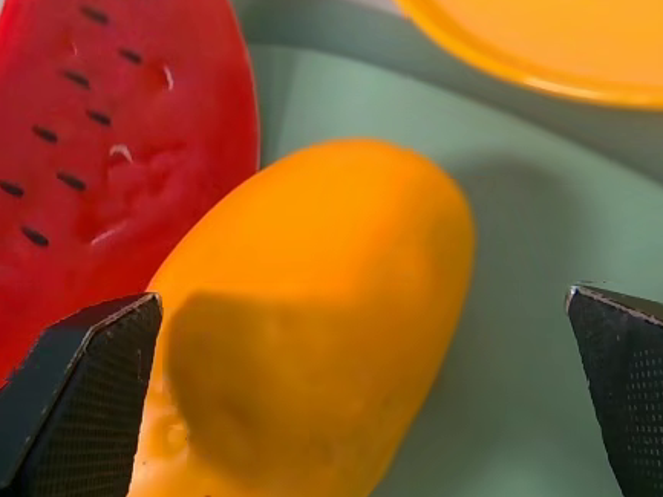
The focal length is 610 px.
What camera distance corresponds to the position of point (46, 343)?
72 millimetres

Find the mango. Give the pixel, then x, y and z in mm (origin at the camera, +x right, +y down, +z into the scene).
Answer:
(294, 349), at (-6, 16, 98)

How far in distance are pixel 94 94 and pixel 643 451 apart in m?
0.14

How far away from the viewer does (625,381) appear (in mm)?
86

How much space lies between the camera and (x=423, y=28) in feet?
0.55

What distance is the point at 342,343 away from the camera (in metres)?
0.10

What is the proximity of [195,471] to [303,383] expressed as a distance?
0.02m

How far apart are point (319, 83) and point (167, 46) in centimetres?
4.6

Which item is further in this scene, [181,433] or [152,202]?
[152,202]

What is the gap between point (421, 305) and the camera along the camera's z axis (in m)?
0.11

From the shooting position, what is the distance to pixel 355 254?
10.3 cm

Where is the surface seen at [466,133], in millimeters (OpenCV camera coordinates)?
(34, -30, 158)

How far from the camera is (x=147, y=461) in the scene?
9.6 centimetres

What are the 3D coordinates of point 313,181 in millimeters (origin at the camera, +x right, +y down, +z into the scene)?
(-3, -12, 111)

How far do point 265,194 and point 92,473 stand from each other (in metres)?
0.06

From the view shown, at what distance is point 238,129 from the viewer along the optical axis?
17.7 centimetres

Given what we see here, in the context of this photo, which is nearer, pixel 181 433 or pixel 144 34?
pixel 181 433

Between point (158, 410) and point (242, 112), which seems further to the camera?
point (242, 112)
